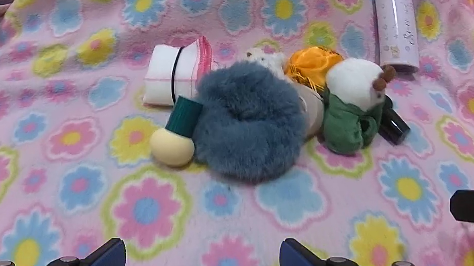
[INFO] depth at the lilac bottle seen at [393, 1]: 31.8 centimetres.
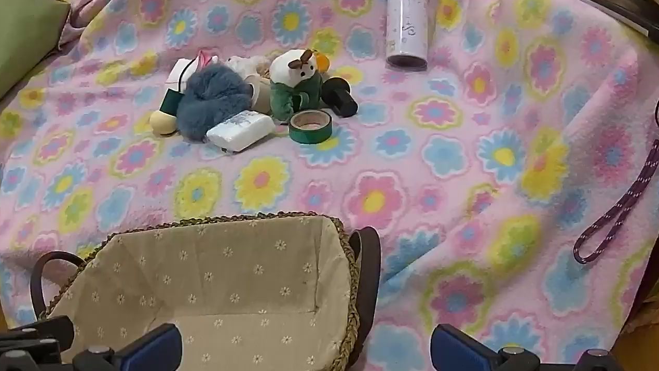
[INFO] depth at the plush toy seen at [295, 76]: 41.3 centimetres.
